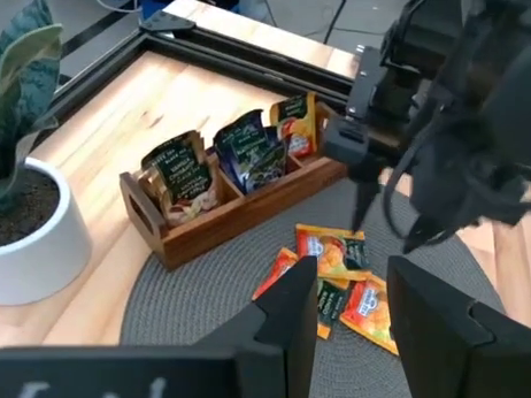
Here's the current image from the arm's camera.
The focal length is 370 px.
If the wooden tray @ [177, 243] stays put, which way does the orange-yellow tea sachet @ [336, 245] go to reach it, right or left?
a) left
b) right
a
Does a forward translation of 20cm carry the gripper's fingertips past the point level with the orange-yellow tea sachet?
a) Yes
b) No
b
